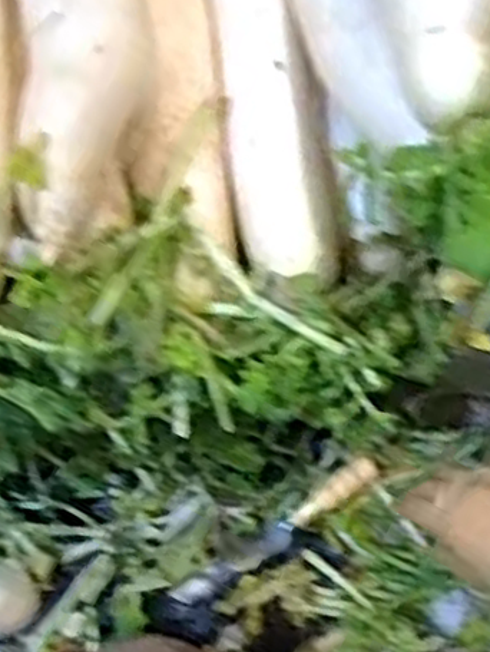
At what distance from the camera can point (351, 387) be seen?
0.553m

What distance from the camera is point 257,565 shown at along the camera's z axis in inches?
30.08

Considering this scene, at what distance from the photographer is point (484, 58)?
1.467 feet

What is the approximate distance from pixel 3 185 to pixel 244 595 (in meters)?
0.424

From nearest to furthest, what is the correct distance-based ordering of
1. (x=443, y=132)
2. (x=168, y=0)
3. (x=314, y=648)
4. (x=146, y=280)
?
1. (x=443, y=132)
2. (x=146, y=280)
3. (x=168, y=0)
4. (x=314, y=648)

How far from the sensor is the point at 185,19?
58.9 cm

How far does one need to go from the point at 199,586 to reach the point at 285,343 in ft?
1.018

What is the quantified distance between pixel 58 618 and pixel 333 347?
1.298 feet

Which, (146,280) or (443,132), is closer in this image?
(443,132)

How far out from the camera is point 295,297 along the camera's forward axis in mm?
558

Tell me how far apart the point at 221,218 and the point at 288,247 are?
46 mm

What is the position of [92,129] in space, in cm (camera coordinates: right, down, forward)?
(-7.9, -10.2, 50.6)

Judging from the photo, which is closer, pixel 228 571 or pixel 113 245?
pixel 113 245

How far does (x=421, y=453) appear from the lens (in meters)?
0.808

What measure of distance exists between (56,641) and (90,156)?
44.9cm

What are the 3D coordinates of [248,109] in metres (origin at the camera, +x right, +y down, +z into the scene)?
(0.003, -0.131, 0.578)

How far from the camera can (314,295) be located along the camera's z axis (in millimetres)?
561

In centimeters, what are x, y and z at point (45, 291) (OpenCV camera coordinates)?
(-10.4, -1.7, 49.8)

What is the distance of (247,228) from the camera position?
1.905ft

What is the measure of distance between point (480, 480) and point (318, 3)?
1.133ft

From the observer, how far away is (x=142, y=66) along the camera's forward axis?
0.535 meters

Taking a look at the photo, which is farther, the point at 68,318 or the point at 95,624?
the point at 95,624

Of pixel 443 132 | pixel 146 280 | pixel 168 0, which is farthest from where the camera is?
pixel 168 0
